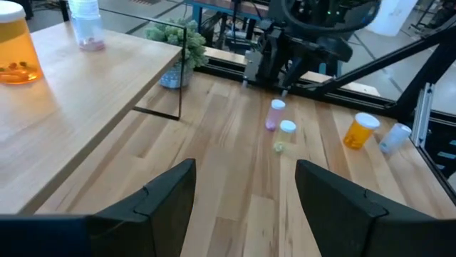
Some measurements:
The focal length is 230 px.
> Relative to where the hand is now, is the pink bottle at [278, 104] left or right?
Right
> How far do I need to slide sideways to line up with the small green potted plant (millimetres)? Roughly is fine. Spell it out.
Left by one hundred forty-eight millimetres
> left/right + up/down from the tool axis to the wide orange bottle at [19, 63]
(Unit: millimetres) Roughly is fine. Spell it out.
Left by two hundred sixteen millimetres, then up by forty millimetres
> Please estimate the fingertips' distance from the small pale bottle at [287, 130]. (Unit: millimetres) Roughly is fine. Spell it out.
Two hundred ninety-seven millimetres
> Please estimate how far the pink bottle at [278, 104] lies ahead of the gripper tips along its pointing axis. (Unit: millimetres) Roughly is fine. Spell it out.
Three hundred forty-one millimetres
> Checking: how far is the small green potted plant from my camera right now (millimetres)? Roughly is fine. Spell it out.
Four hundred sixty-three millimetres
